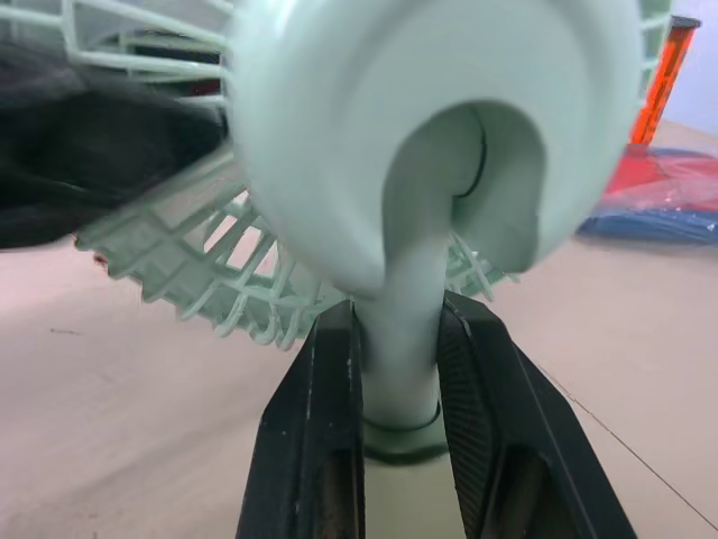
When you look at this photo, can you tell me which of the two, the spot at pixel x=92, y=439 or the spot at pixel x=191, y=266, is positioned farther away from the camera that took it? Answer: the spot at pixel x=92, y=439
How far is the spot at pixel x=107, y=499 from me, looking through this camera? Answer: approx. 19.4 cm
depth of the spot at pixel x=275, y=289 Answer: approx. 9.0 cm
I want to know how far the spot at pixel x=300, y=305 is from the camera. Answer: approx. 9.2 cm
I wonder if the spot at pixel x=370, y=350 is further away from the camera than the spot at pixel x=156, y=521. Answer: no
